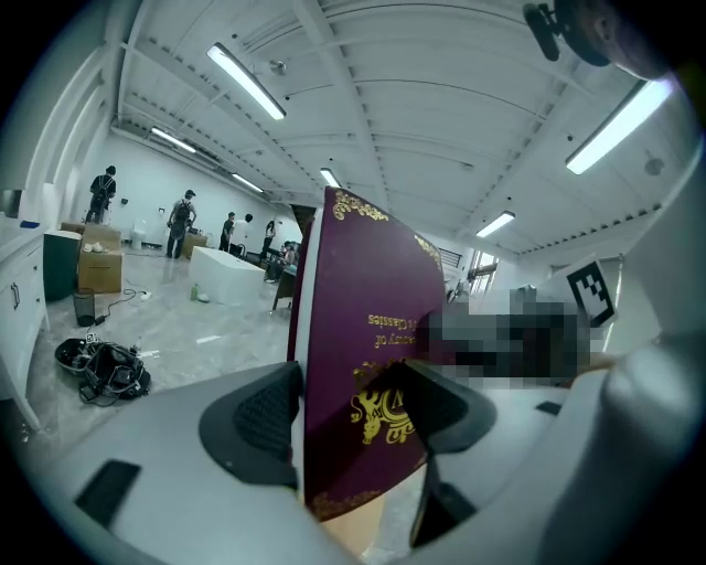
closer: the point at (439, 145) or the point at (306, 179)	the point at (439, 145)
camera-to-point at (440, 224) distance	3.78 m
closer to camera (the point at (419, 213) vs the point at (485, 183))	the point at (485, 183)
the point at (238, 332) or the point at (276, 327) nearer camera	the point at (238, 332)
